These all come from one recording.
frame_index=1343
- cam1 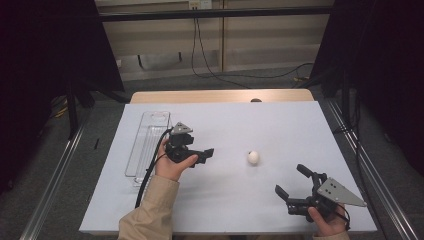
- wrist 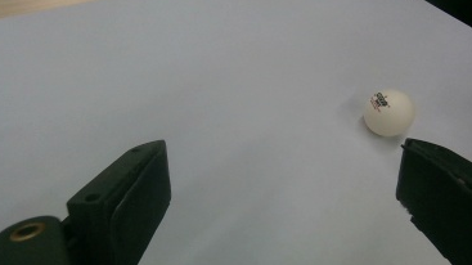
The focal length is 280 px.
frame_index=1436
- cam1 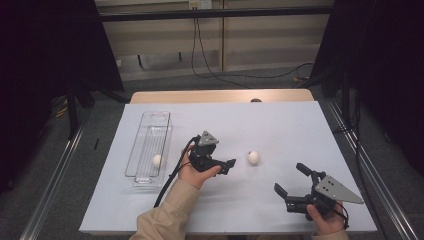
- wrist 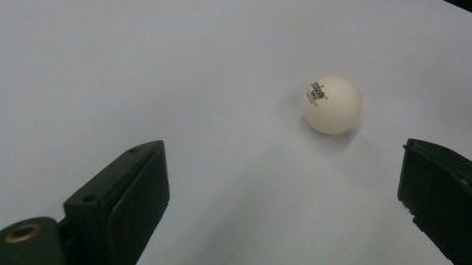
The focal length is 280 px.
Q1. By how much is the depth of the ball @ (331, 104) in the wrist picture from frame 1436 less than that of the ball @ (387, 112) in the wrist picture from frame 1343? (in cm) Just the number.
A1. 4.5

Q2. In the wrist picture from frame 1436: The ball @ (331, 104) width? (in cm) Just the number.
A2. 3.7

